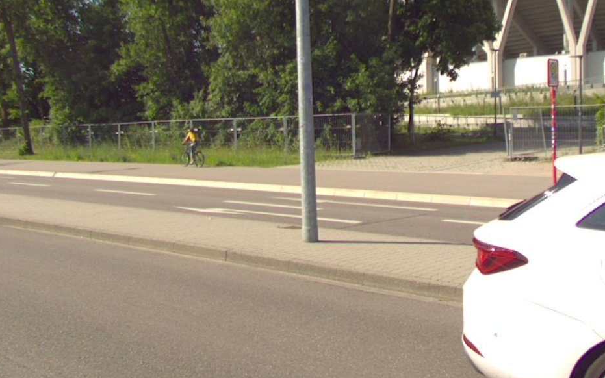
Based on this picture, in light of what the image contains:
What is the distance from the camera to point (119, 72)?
123 feet

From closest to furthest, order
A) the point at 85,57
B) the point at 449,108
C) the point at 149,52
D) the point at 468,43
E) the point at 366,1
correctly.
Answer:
the point at 366,1
the point at 149,52
the point at 468,43
the point at 85,57
the point at 449,108

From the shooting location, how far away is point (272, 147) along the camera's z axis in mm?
34603

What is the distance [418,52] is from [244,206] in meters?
29.3

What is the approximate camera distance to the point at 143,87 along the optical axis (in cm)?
4446

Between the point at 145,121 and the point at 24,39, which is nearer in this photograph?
the point at 145,121

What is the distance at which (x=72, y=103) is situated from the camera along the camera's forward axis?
4591cm

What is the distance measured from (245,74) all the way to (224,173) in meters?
10.3

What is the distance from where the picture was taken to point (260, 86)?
3534 cm

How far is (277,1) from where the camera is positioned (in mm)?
31900

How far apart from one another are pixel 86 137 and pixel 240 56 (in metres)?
20.0

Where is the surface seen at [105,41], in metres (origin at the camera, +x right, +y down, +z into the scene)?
(-13.35, -9.71, 43.30)

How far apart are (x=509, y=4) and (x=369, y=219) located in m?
61.8

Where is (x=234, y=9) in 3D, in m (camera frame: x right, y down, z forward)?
(-3.38, -8.65, 31.45)

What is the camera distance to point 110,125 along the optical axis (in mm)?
42357

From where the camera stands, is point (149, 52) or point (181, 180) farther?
point (149, 52)

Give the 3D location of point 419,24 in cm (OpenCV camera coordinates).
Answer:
(779, -1064, 4235)

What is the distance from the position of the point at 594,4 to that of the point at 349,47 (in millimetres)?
39408

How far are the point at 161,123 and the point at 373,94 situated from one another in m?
14.8

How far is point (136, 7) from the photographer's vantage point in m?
38.2

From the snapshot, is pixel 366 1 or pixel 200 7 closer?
pixel 366 1

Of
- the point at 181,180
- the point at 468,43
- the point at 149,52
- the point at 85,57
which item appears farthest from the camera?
the point at 85,57

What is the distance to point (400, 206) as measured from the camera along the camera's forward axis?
14663mm
